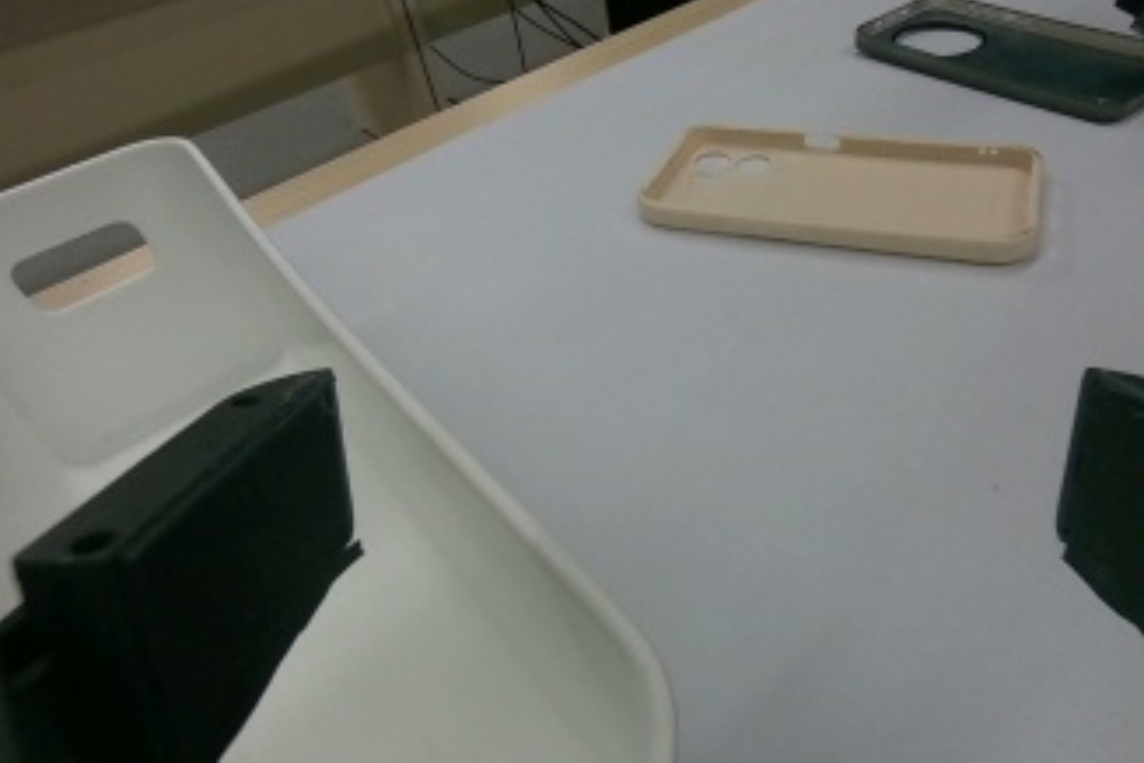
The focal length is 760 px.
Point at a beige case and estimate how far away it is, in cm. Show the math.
Position in the image: (918, 197)
Endpoints: (649, 182), (1037, 206)
Apparent size = √((1037 - 649)² + (206 - 182)²) = 389 px
Actual size ≈ 17.0 cm
Depth = focal length · actual size / apparent size = 760 · 17.0 / 389 = 33.2 cm
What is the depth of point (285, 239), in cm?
39.0
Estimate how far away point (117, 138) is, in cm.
140.1
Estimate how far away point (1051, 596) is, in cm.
19.3
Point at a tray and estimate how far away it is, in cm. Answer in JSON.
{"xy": [467, 659], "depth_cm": 20.2}
